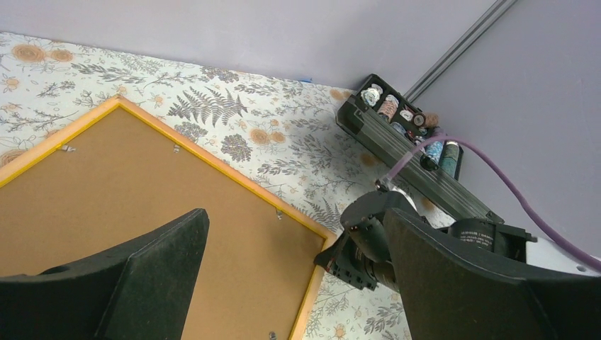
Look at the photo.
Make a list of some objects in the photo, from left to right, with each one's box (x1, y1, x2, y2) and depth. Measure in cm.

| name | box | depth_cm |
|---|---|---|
| dark green toolbox | [336, 74, 504, 223] | 49.5 |
| thread spool | [361, 87, 380, 107] | 76.4 |
| thread spool | [378, 95, 399, 122] | 75.3 |
| thread spool | [411, 113, 426, 128] | 79.4 |
| thread spool | [420, 127, 446, 171] | 48.9 |
| thread spool | [424, 113, 439, 128] | 78.8 |
| thread spool | [439, 141, 461, 180] | 76.9 |

